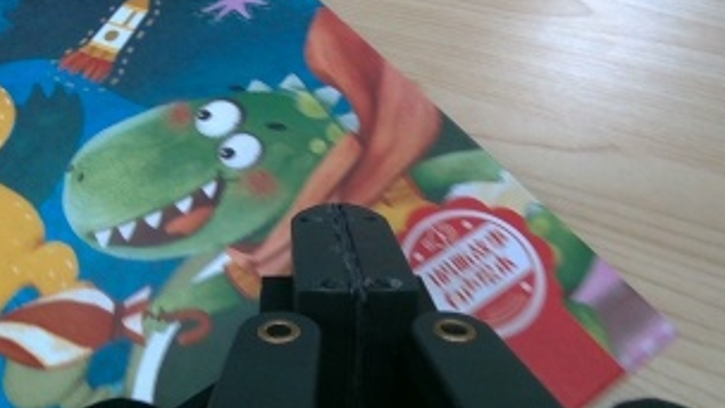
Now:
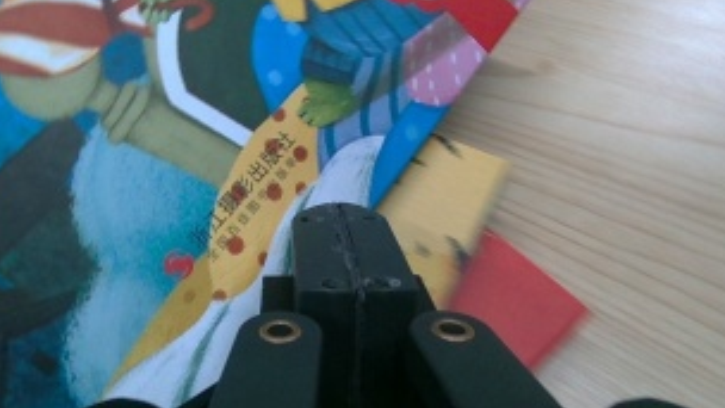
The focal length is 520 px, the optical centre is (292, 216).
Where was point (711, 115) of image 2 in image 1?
[552, 122]
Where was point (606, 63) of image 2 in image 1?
[468, 80]
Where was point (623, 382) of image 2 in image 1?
hidden
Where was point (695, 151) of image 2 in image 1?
[540, 153]
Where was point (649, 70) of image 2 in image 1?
[503, 85]
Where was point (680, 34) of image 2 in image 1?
[526, 53]
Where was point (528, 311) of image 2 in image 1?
hidden
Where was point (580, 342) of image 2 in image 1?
hidden
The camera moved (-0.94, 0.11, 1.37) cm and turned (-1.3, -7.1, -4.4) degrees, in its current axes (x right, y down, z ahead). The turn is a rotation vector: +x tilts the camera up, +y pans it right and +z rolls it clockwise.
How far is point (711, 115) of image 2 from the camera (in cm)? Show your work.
Same point in image 1: (552, 122)
Lens distortion: small
Corrected for the turn = (552, 122) rotated by (1.3, 7.1, 4.4) degrees = (647, 127)
Disparity in x = 647 - 711 = -64 px
Pixels from centre = 647 - 292 = 355 px
Depth = (focal length * move right - pixels from centre * move ahead) / disparity = (520 * (-0.94) - 355 * 1.37) / (-64) = (-488.8 - 486.35) / (-64) = -975.15 / (-64) = 15.2 cm
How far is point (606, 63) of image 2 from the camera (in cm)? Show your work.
Same point in image 1: (468, 80)
Lens distortion: small
Corrected for the turn = (468, 80) rotated by (1.3, 7.1, 4.4) degrees = (556, 77)
Disparity in x = 556 - 606 = -50 px
Pixels from centre = 556 - 292 = 264 px
Depth = (focal length * move right - pixels from centre * move ahead) / disparity = (520 * (-0.94) - 264 * 1.37) / (-50) = (-488.8 - 361.68) / (-50) = -850.48 / (-50) = 17.0 cm
